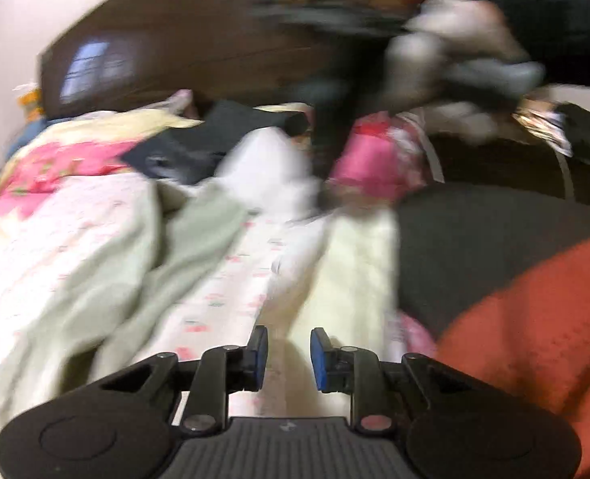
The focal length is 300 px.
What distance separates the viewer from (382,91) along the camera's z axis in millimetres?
170

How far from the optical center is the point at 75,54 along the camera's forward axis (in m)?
0.787

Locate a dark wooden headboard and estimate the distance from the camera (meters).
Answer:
(204, 45), 0.718 meters

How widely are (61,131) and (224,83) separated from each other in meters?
0.543

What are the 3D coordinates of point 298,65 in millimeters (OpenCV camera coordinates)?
(12, -477, 722)

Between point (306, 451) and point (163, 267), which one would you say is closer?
point (306, 451)

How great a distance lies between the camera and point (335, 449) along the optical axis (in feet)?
0.161

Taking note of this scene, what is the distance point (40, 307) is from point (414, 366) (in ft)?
1.379

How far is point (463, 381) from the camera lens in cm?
6.8

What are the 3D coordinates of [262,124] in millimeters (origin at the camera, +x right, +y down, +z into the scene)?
(-55, -200, 491)

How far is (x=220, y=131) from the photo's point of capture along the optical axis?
51.4 centimetres

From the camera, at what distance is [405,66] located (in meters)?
0.151

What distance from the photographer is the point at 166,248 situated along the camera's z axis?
0.295 m

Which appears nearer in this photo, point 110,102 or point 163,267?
point 163,267

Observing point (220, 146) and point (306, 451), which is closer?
point (306, 451)

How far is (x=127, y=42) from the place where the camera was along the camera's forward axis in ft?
2.421

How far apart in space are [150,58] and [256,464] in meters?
1.054
